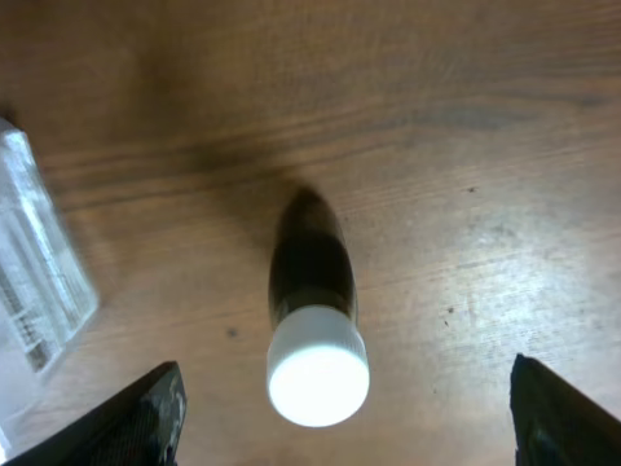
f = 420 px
closer to camera (the spot at pixel 311,67 vs the spot at pixel 563,228)	the spot at pixel 311,67
distance between the spot at pixel 30,101 and the spot at pixel 0,443	141 mm
the spot at pixel 30,101 depth	195 mm
the spot at pixel 171,321 depth from viewpoint	238 mm
the spot at pixel 371,29 vs the spot at pixel 0,443 nearer camera	the spot at pixel 0,443
depth to the spot at pixel 201,47	187 mm
